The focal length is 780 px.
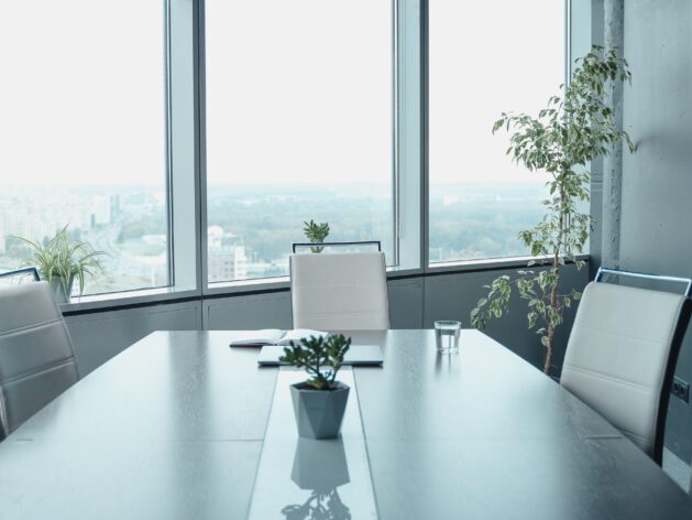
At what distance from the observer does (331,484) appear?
1.51 metres

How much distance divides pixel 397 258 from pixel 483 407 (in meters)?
3.09

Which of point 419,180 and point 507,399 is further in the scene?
point 419,180

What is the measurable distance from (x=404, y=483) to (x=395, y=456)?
15cm

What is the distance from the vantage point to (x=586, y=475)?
1.53m

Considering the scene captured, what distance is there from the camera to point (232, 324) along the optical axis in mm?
4363

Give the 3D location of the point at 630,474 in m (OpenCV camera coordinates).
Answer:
(0.55, 0.41, 1.54)

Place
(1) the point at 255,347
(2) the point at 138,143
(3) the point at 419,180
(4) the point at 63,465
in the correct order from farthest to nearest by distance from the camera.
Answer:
(3) the point at 419,180 > (2) the point at 138,143 > (1) the point at 255,347 > (4) the point at 63,465

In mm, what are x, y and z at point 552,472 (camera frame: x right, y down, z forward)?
(404, 414, 1552)

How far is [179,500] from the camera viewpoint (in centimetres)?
141

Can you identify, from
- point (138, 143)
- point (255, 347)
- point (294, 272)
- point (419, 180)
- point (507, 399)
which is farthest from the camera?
point (419, 180)

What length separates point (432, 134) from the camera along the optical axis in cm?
508

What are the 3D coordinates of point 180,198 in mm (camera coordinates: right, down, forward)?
(-905, -335, 4261)

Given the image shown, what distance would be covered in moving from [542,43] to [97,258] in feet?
11.2

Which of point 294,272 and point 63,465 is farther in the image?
point 294,272

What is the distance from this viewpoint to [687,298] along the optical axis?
228cm

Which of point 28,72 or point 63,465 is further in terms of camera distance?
point 28,72

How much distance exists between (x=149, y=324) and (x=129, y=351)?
1483 millimetres

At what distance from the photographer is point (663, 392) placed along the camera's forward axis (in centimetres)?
227

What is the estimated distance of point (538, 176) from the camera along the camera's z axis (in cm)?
555

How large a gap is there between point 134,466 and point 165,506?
0.22 meters

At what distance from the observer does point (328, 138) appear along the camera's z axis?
4.78m

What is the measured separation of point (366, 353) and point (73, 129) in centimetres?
224
